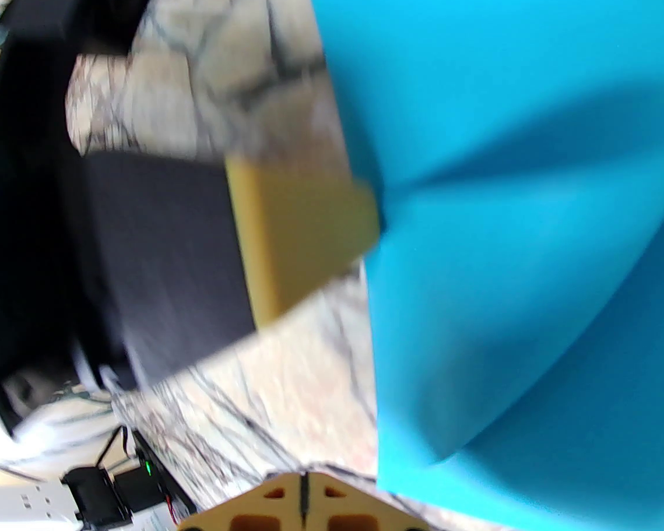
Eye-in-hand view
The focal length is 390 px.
[request] Give the 3D distance separating pixel (x=420, y=150) and pixel (x=162, y=334). Use inches.
[reply] 3
[request] Give the 3D distance separating pixel (x=126, y=523) and pixel (x=328, y=143). Use inches.
[reply] 19
[request] Give the 3D distance separating pixel (x=381, y=158) and pixel (x=518, y=294). Use inches.
[reply] 2
